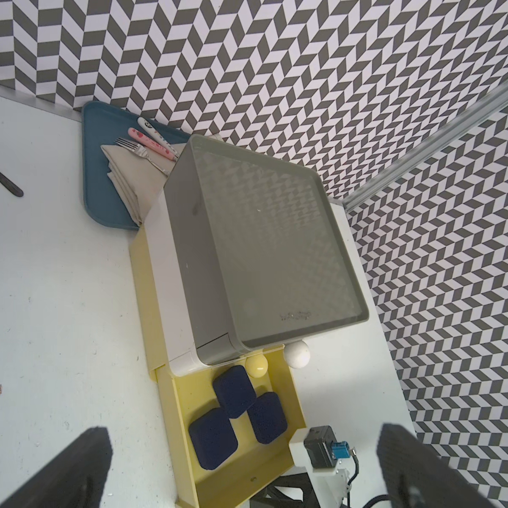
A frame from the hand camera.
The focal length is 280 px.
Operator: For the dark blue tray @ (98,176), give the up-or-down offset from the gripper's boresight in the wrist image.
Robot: Up 1.4cm.
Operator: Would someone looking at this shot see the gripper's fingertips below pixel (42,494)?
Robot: No.
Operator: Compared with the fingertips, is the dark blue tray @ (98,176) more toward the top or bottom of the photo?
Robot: Top.
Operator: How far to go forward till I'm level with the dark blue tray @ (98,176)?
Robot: 39.0cm.
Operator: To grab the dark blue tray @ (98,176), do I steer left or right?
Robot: Left.
